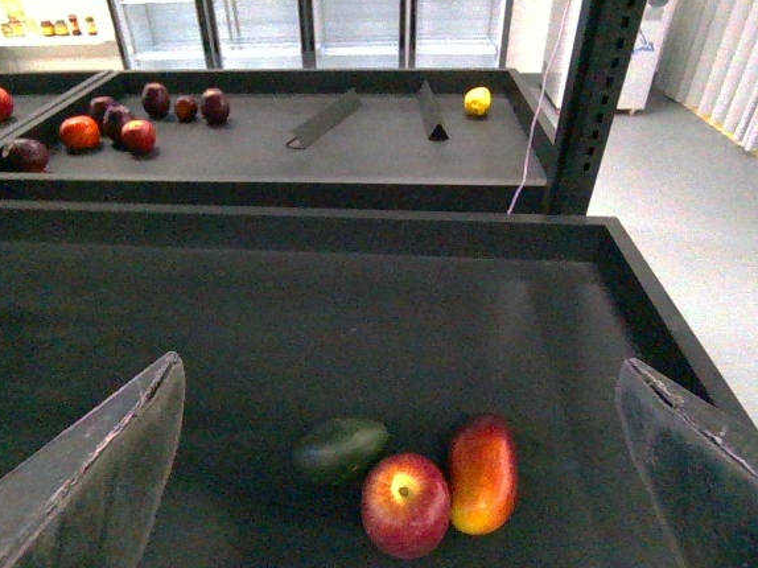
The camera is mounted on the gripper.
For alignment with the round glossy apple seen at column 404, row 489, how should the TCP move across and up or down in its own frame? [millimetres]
Right 32 millimetres, then down 327 millimetres.
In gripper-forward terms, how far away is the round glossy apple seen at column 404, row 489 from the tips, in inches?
8.4 inches.
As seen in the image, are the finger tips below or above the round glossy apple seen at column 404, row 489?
Above.
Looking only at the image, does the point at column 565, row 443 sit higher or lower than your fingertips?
Lower.
